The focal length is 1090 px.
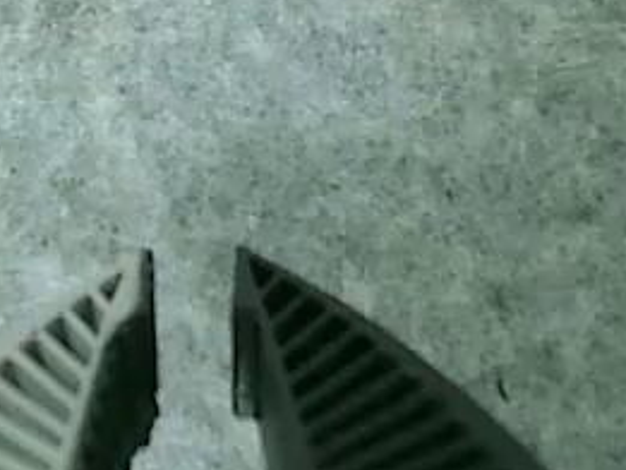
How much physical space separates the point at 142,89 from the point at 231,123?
1.3cm

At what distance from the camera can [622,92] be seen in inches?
5.78

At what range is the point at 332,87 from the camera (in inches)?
5.68

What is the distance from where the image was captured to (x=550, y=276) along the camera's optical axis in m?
0.15

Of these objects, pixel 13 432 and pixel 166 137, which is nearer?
pixel 13 432

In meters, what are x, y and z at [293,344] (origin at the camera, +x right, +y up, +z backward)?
(-0.002, -0.010, -0.103)

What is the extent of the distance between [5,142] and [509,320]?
0.231 feet

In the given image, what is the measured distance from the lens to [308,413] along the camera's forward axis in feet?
0.31

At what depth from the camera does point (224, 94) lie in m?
0.14

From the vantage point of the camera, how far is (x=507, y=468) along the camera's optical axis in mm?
85

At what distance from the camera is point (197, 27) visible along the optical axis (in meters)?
0.14

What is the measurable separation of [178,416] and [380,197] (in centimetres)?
3.9

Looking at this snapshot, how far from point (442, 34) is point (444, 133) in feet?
0.04

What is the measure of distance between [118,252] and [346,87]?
37mm

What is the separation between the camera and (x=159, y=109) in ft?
0.47

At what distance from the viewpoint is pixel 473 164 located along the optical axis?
0.15m

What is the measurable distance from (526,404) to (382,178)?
3.4 centimetres

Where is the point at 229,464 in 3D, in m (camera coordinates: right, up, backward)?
(-0.011, -0.029, -0.146)

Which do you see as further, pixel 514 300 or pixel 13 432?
pixel 514 300

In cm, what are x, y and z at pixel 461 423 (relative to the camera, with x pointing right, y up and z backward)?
(1.2, -1.5, -9.0)
